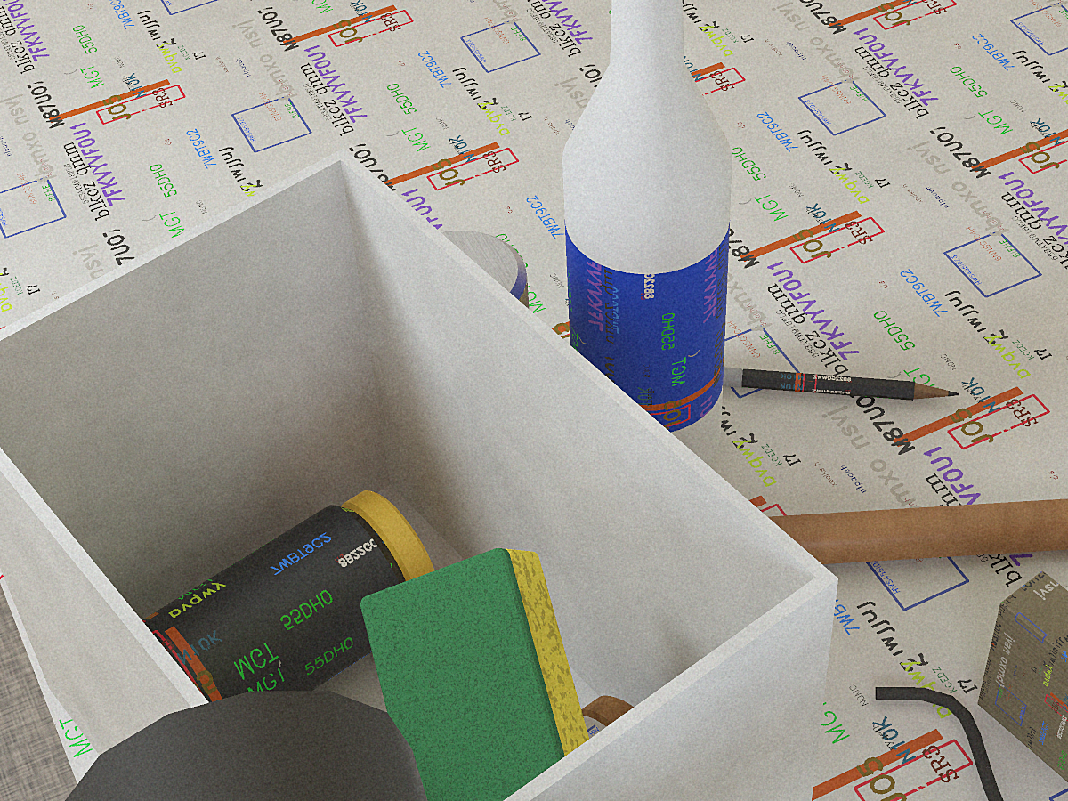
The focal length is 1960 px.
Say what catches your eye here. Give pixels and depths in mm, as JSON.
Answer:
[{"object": "pencil", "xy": [830, 384], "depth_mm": 1018}]

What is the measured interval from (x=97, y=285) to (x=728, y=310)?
15.71 inches

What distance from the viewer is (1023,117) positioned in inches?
45.90

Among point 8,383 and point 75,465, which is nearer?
point 8,383

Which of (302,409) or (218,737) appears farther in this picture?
(302,409)

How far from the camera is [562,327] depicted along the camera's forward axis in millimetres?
1066

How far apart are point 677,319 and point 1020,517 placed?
19.3 centimetres

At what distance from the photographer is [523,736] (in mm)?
729

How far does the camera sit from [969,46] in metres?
1.212

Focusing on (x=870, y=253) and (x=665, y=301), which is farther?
(x=870, y=253)

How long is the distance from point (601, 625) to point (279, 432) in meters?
0.179

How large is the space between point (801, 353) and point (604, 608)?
258mm

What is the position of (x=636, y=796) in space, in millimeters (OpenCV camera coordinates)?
(35, 136, 672)

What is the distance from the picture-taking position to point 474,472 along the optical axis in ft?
2.912

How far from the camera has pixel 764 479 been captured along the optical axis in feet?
3.242

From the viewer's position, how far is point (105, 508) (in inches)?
34.05

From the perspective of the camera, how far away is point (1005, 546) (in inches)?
36.82

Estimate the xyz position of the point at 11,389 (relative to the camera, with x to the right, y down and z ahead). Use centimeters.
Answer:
(-21.0, -0.4, 78.7)
